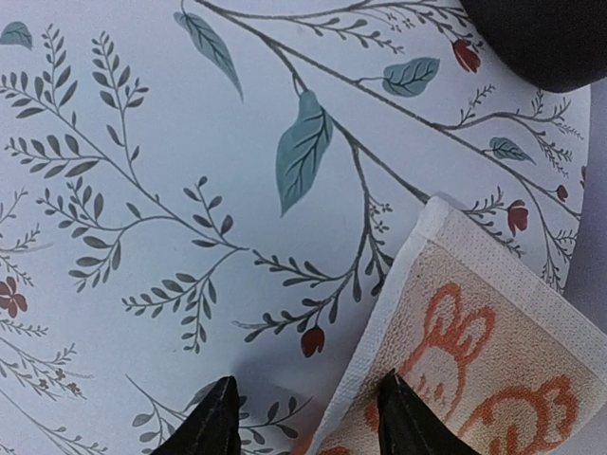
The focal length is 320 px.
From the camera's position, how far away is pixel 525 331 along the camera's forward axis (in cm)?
10.6

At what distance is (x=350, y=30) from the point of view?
0.103 m

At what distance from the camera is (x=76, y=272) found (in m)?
0.084

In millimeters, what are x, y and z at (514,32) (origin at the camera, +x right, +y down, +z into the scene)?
(90, -83, 102)

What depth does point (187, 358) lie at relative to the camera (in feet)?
0.301

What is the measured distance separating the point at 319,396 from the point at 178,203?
3.12 inches

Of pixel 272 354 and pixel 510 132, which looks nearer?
pixel 272 354

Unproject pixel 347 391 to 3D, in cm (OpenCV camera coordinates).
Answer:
(1.4, 5.7, 9.9)

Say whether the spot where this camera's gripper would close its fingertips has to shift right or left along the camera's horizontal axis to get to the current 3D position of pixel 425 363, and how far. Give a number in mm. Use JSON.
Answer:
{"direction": "right", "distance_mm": 42}

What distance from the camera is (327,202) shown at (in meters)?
0.101

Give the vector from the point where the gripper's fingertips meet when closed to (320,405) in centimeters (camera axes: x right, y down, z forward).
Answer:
(0.4, 1.1, 0.8)

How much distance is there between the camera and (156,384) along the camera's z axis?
0.293ft

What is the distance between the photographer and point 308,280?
10.0 centimetres

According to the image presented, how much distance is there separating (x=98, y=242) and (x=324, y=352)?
81 millimetres

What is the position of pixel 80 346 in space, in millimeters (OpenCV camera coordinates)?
(-74, 40, 83)

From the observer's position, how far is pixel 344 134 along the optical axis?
10.2 cm

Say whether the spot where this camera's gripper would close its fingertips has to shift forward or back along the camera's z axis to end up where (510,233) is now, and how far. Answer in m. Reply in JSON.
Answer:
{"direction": "forward", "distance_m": 0.026}

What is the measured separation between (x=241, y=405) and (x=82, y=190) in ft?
0.284

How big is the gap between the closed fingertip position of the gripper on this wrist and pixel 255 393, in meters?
0.018

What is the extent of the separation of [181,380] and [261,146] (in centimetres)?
7.9

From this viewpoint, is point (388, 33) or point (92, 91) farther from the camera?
point (388, 33)

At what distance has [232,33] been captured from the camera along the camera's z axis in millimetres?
94

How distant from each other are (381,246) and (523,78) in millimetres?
112

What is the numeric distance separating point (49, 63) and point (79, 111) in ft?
0.085

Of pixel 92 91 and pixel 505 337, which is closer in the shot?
pixel 92 91

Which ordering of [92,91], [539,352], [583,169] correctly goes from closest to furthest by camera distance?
[92,91] → [539,352] → [583,169]

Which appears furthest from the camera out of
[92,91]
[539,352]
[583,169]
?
[583,169]
